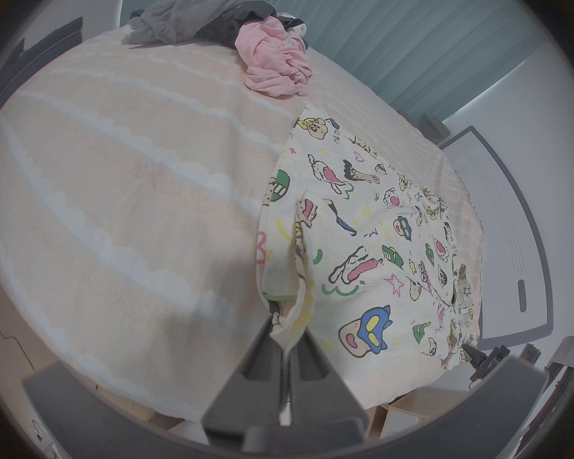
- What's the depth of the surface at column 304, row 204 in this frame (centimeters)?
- About 12.8 cm from the camera.
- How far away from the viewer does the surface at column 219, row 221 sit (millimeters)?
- That's 107 mm.
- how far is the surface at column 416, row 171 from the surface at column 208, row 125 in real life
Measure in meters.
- Just about 0.579 m.
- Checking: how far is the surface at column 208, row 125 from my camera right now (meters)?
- 0.132 m.
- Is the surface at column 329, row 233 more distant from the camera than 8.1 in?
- No
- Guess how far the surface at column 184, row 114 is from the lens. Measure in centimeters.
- 12.5 cm, roughly.
